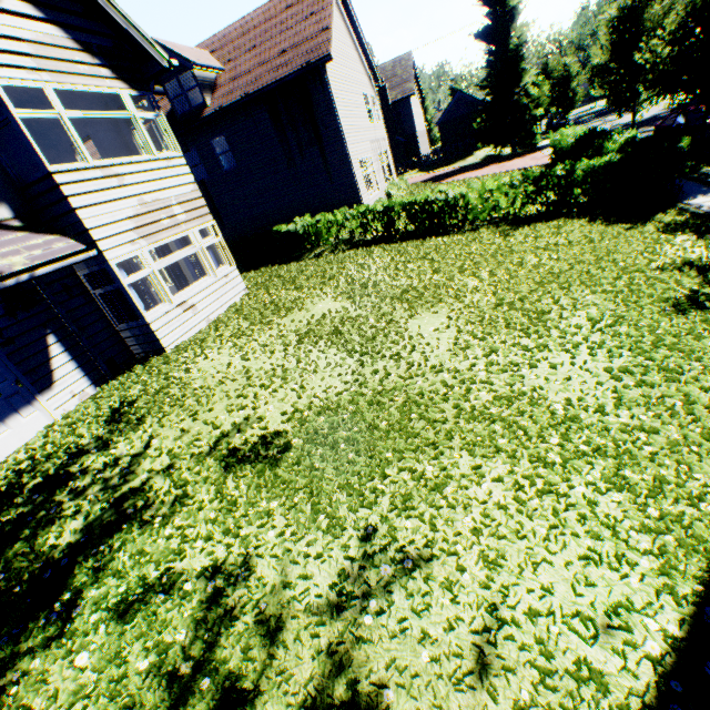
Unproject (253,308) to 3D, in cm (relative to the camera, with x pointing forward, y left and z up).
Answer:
(1092, 312, 142)

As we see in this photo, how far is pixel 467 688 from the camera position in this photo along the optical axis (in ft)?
8.38

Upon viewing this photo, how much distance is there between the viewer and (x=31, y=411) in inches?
291

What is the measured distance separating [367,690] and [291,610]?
0.92 metres

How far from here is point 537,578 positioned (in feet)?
10.3

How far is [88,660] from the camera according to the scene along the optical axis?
3.26 m

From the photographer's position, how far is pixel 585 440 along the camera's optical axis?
14.0ft

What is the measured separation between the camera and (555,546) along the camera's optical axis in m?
3.35

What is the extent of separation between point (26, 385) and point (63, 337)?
4.20ft

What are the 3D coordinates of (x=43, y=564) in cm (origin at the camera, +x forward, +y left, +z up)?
(434, 380, -255)

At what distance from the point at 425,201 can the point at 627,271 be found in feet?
26.0

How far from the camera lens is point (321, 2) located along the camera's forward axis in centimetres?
1688

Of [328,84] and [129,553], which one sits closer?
[129,553]

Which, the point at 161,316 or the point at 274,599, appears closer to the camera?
the point at 274,599

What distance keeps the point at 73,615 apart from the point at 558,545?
4.87 m

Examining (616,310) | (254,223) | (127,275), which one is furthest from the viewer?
(254,223)

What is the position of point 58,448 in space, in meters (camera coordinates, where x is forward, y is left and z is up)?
(6.44, 5.38, -1.70)

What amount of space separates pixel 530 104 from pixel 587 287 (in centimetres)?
3139

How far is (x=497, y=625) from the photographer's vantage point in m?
2.89

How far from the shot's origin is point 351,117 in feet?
60.2

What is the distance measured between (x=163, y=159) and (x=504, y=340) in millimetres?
10149

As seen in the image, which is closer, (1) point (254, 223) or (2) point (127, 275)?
(2) point (127, 275)

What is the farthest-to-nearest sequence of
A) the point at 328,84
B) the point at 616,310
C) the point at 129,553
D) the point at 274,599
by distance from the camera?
1. the point at 328,84
2. the point at 616,310
3. the point at 129,553
4. the point at 274,599
